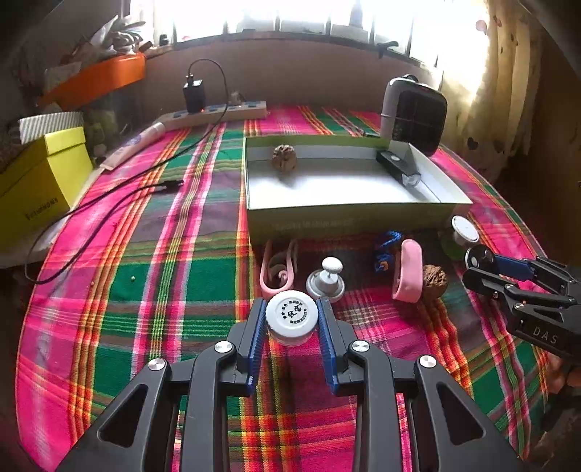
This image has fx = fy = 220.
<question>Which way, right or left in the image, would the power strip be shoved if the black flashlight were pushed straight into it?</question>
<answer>left</answer>
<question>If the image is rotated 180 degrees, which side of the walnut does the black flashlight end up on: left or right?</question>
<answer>left</answer>
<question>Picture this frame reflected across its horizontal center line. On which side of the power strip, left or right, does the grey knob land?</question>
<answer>right</answer>
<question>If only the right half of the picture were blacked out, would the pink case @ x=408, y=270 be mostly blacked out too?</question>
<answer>yes</answer>
